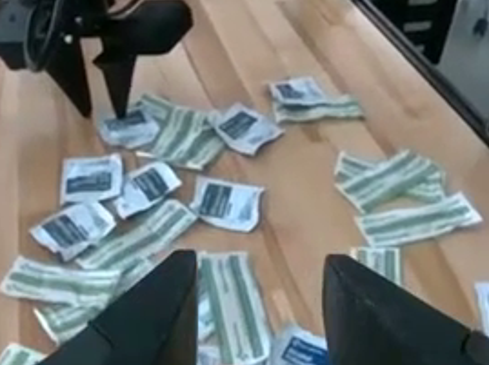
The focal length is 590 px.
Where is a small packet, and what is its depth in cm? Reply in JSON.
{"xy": [226, 202], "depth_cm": 46.1}
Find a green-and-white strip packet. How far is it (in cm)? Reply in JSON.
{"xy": [391, 227], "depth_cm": 44.3}
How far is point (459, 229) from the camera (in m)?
0.442
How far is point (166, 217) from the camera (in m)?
0.448
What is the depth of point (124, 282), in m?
0.401
